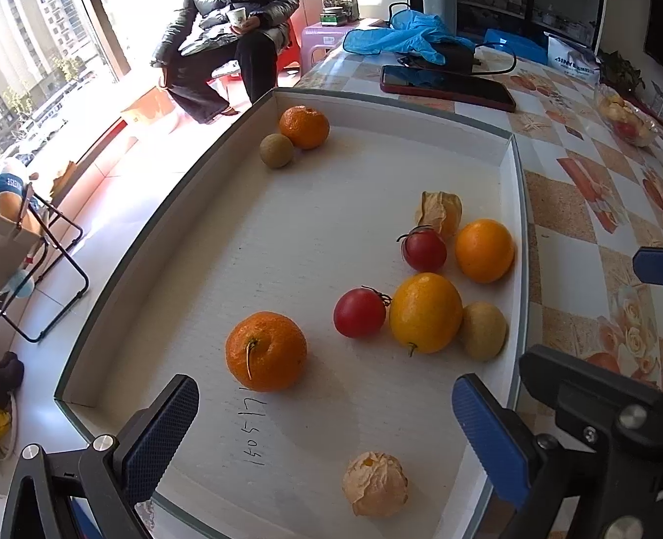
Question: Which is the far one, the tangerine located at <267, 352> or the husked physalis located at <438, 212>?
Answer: the husked physalis

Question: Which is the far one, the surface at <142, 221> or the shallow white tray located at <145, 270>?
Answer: the surface at <142, 221>

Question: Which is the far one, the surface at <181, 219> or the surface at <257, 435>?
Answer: the surface at <181, 219>

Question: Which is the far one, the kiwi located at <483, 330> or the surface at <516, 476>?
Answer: the kiwi located at <483, 330>

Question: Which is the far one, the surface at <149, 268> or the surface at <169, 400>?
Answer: the surface at <149, 268>

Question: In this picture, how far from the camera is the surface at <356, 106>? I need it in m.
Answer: 0.225 m

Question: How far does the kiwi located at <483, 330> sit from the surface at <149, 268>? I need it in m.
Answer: 0.187 m

